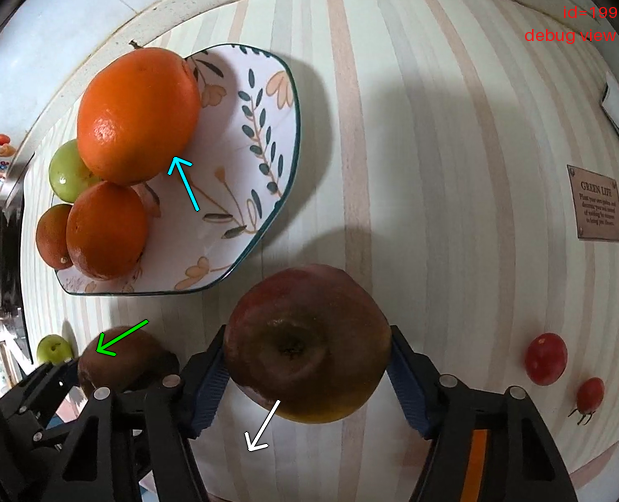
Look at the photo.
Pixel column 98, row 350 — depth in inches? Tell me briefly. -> That's 4.2 inches.
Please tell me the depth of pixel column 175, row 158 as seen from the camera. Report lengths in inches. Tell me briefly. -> I'd estimate 4.6 inches.
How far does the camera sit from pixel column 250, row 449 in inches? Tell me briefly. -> Looks like 5.3 inches.
